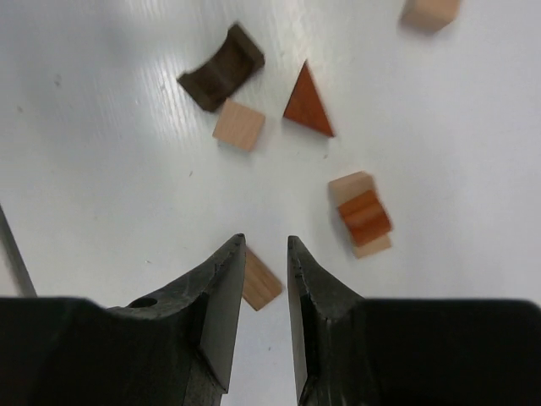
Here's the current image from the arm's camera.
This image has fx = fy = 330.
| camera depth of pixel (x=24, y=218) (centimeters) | 28 |
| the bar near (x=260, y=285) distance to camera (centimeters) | 28 |
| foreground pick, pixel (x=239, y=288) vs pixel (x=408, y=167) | pixel (x=239, y=288) |
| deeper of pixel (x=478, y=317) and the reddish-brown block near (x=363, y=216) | reddish-brown block near (x=363, y=216) |
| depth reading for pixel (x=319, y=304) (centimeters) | 7 |
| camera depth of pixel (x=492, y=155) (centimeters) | 28 |
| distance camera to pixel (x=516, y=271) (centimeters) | 30 |
